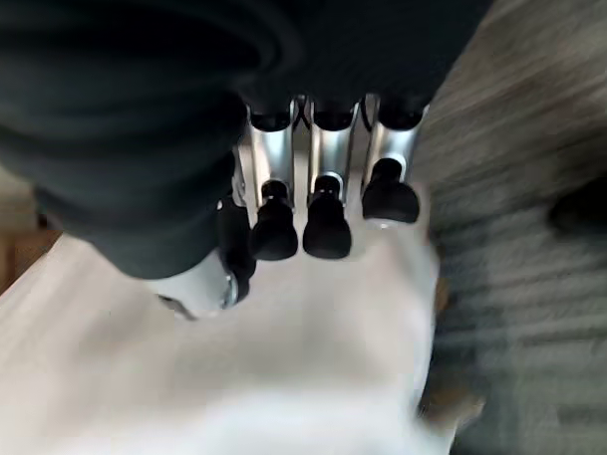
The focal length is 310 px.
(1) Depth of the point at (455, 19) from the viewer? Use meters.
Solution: Around 0.067m
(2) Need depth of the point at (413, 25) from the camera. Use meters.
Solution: Around 0.066m
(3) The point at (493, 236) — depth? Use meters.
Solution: Around 0.559m
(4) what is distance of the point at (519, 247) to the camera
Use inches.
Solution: Around 21.3in
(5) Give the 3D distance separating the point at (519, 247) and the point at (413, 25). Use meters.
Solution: Around 0.587m
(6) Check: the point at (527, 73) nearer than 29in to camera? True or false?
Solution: True
